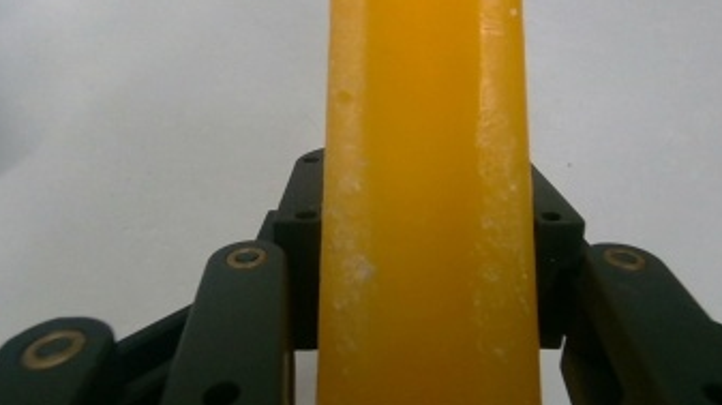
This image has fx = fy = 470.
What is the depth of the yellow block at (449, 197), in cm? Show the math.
True span ≈ 3.4 cm
Edges: (324, 197), (530, 197)
Span in pixels = 530 − 324 = 206 px
Distance from the camera = focal length × true span ÷ span in pixels = 470 × 3.4 ÷ 206 = 7.8 cm
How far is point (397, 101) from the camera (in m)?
0.078
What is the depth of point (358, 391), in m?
0.070
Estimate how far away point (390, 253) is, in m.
0.074
